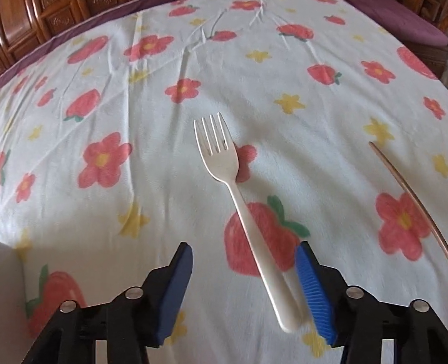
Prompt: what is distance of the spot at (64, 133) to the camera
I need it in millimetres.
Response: 208mm

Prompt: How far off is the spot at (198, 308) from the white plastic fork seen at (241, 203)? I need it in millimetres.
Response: 72mm

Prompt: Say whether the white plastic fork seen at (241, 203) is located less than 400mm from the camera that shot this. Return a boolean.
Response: True

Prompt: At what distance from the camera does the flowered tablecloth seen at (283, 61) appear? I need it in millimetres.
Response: 222mm

